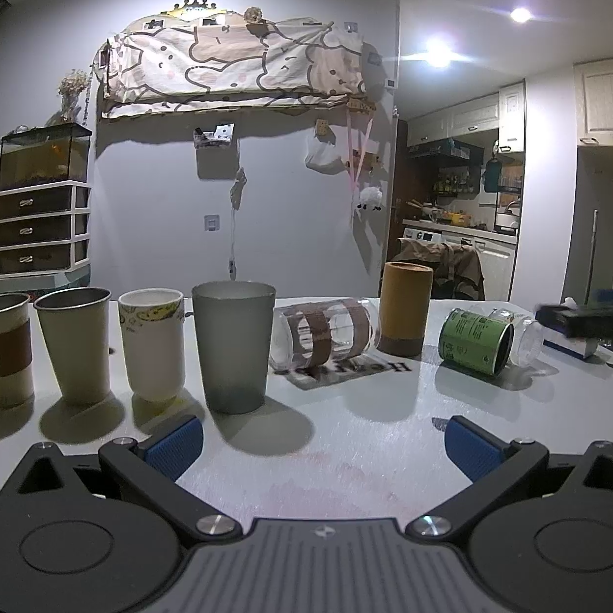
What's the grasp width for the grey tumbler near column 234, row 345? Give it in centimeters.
6 cm

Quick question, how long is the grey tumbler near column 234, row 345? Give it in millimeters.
128 mm

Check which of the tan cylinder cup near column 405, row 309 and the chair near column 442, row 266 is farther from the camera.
The chair

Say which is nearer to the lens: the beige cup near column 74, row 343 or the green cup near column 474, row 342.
The beige cup

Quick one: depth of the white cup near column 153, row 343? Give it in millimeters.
303 mm

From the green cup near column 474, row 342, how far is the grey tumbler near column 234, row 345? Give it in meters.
0.29 m

